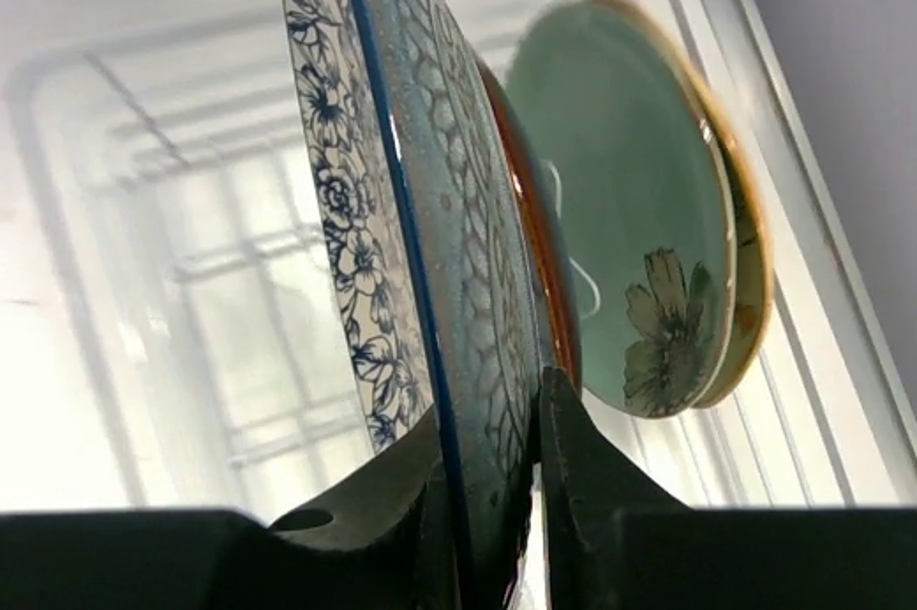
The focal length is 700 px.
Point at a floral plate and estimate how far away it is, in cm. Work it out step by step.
Location: (614, 122)
Opposite edges: (581, 1), (690, 406)
Span in the image = sqrt((690 - 581)^2 + (406 - 1)^2) = 419 px
Physical span ≈ 17.7 cm
Depth = focal length * physical span / span in the image = 700 * 17.7 / 419 = 29.6 cm
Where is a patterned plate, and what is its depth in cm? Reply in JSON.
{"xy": [425, 245], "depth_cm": 10.3}
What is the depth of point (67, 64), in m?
0.40
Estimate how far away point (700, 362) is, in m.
0.28
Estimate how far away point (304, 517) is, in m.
0.07
